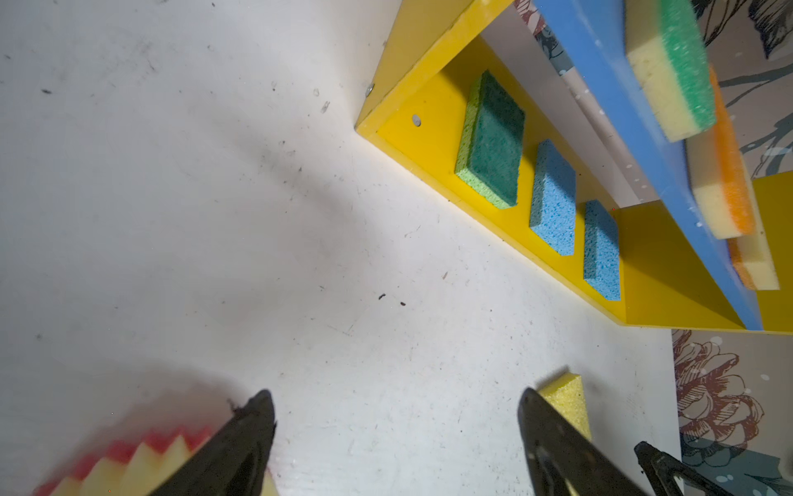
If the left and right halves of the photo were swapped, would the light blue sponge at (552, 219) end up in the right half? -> no
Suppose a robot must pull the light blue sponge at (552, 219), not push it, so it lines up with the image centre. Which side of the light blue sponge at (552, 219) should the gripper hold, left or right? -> left
